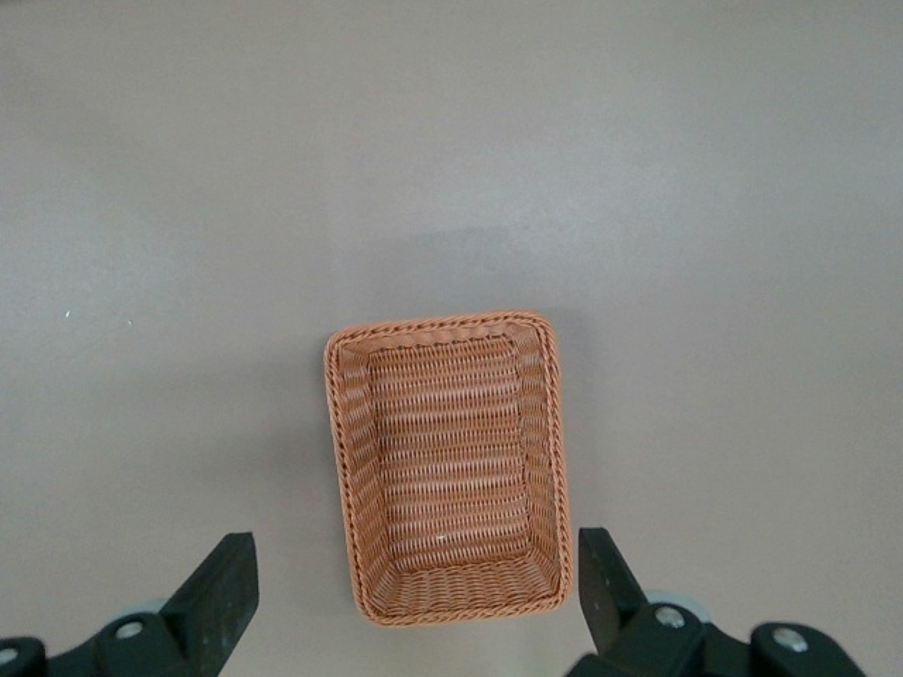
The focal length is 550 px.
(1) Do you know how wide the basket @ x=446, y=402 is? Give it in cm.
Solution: 24.1 cm.
